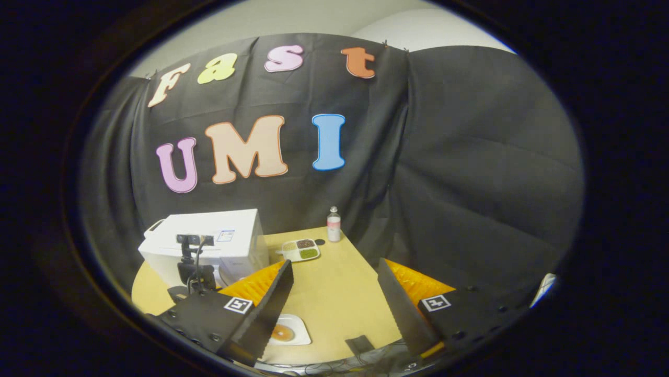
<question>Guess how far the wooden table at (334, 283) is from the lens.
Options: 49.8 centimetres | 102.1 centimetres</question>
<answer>49.8 centimetres</answer>
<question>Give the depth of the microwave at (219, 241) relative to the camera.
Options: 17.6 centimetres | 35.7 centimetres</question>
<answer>35.7 centimetres</answer>
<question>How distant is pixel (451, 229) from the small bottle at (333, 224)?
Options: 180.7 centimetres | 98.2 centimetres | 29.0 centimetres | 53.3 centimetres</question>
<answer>53.3 centimetres</answer>
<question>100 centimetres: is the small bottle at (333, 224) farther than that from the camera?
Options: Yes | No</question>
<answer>No</answer>
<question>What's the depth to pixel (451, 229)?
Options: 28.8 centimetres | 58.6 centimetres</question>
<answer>58.6 centimetres</answer>
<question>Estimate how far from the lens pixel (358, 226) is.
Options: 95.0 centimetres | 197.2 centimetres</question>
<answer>95.0 centimetres</answer>
